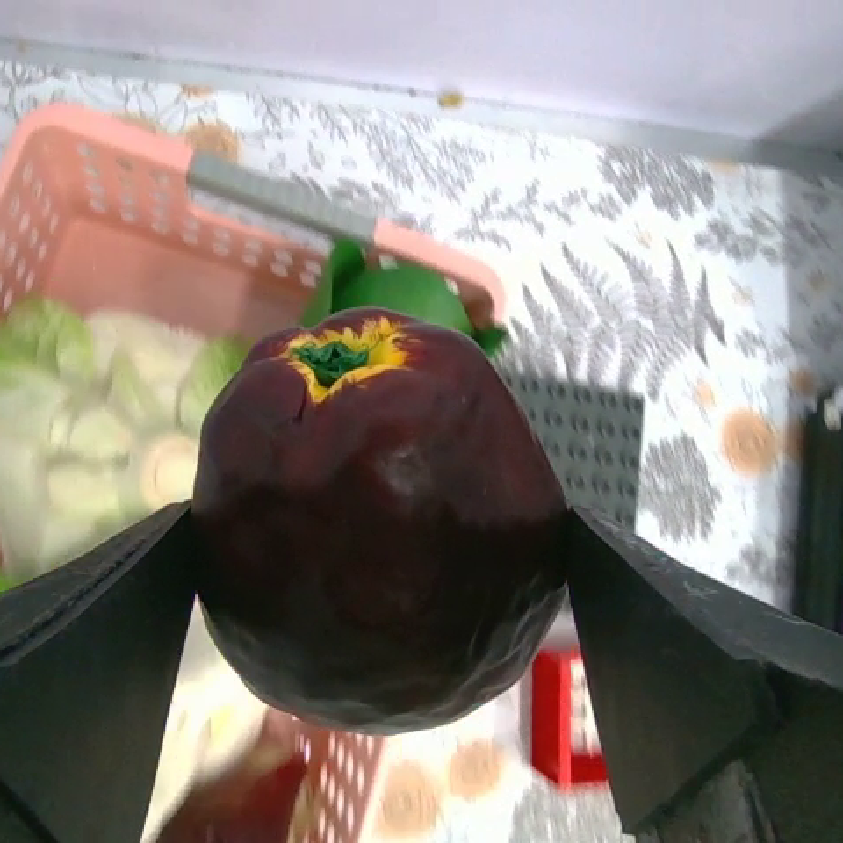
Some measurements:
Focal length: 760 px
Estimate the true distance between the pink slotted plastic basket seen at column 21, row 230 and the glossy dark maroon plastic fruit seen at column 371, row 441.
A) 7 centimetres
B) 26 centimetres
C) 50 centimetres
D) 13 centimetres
B
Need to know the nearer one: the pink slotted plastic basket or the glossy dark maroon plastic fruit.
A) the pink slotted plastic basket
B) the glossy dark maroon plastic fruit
B
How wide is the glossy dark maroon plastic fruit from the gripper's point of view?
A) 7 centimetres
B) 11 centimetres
A
